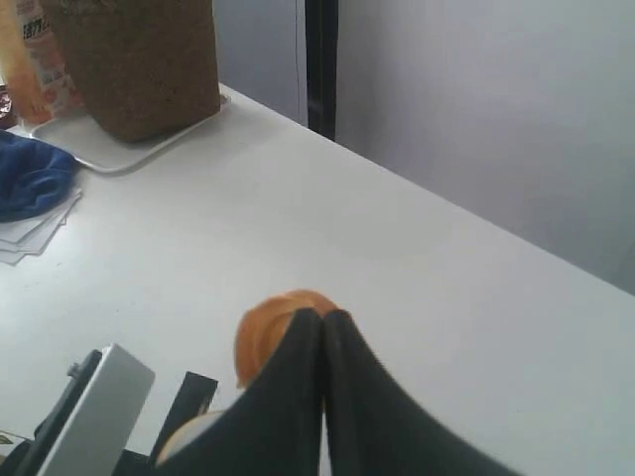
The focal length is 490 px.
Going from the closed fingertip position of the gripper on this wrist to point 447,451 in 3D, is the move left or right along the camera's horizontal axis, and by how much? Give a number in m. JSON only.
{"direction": "right", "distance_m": 0.018}

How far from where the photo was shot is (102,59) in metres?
0.558

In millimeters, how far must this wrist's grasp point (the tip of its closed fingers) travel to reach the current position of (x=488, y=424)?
336

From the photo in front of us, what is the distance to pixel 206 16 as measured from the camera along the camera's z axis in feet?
1.946

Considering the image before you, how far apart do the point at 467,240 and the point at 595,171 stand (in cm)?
43.9

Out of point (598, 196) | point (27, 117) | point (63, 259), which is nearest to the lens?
point (63, 259)

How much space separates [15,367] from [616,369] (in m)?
0.521

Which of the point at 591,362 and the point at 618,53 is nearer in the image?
the point at 591,362

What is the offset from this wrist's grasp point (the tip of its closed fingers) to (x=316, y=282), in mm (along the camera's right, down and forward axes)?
(1, 35, 383)

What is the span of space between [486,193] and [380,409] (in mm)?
1042

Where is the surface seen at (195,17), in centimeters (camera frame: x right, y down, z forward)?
(-14.1, -23.6, 58.1)

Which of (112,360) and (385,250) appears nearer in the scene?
(112,360)

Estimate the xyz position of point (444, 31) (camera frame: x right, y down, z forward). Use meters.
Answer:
(0.249, -0.359, 0.948)

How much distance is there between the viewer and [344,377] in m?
0.085

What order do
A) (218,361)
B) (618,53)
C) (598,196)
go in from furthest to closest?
(598,196), (618,53), (218,361)

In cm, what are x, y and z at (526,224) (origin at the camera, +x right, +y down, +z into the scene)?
(43.3, 1.5, 101.1)

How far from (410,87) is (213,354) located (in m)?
0.817

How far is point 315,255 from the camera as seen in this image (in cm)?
53.3

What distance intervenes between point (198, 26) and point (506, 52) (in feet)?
1.847

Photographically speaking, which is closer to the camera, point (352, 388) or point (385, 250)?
point (352, 388)

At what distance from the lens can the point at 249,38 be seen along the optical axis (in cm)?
139.0

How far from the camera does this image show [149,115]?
24.63 inches

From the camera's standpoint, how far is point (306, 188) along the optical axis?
2.046 feet

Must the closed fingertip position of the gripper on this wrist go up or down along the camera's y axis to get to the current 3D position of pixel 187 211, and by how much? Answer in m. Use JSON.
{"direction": "up", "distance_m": 0.039}

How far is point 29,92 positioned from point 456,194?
84.7cm

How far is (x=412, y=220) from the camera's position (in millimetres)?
584

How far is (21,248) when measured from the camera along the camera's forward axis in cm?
51.8
